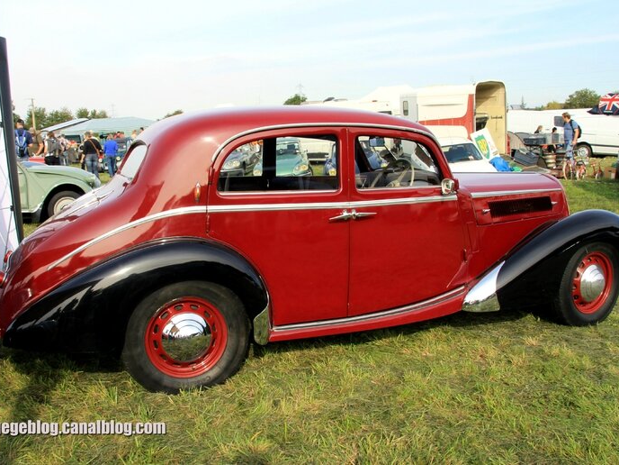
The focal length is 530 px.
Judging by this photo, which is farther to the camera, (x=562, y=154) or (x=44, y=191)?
(x=562, y=154)

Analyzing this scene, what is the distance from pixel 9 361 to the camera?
12.3 feet

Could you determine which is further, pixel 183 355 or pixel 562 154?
pixel 562 154

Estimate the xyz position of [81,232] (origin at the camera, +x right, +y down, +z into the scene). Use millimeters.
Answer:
(-1358, 3, 3152)

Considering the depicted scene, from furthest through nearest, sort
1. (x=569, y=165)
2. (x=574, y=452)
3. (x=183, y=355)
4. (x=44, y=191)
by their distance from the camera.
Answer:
(x=569, y=165) → (x=44, y=191) → (x=183, y=355) → (x=574, y=452)

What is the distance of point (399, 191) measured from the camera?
150 inches

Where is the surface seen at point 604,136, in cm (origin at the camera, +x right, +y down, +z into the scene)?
(1205, -392, 2193)

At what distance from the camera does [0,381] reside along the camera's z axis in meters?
3.50

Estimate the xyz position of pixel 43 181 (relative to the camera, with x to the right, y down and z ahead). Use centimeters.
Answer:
(-466, -89, 927)

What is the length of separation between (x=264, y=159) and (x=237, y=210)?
86 cm

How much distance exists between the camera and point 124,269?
120 inches

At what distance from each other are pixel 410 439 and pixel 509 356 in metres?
1.34

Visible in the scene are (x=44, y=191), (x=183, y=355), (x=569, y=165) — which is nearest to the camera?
(x=183, y=355)

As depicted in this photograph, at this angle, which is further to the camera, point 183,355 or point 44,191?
point 44,191

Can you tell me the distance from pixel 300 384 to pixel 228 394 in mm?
474

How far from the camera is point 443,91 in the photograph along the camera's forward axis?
16425 mm

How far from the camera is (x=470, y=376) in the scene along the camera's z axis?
3603 millimetres

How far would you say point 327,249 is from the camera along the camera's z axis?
11.8ft

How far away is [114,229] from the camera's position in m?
3.16

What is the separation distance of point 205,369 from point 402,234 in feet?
5.37

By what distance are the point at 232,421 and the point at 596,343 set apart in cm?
285

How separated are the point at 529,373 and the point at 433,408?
88 cm

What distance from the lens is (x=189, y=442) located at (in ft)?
9.50
